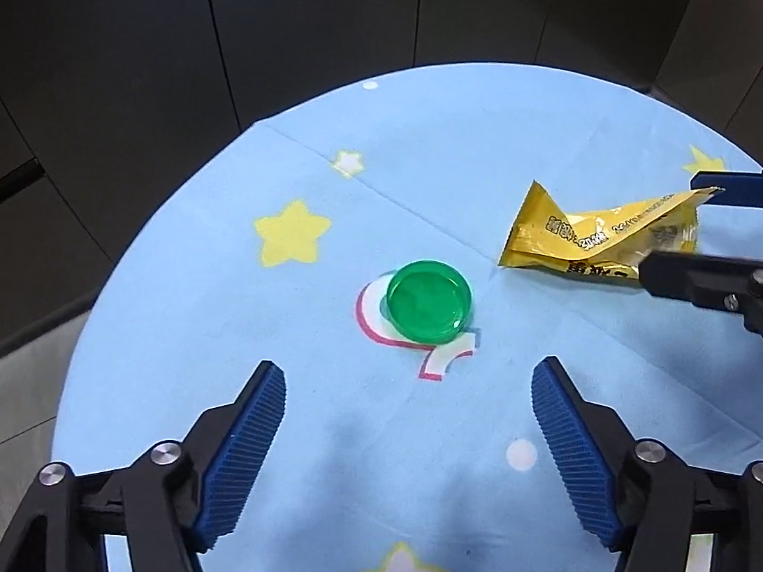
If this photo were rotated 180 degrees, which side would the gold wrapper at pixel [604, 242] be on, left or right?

Left.

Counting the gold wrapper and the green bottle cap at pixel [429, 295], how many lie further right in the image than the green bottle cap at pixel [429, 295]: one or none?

One.

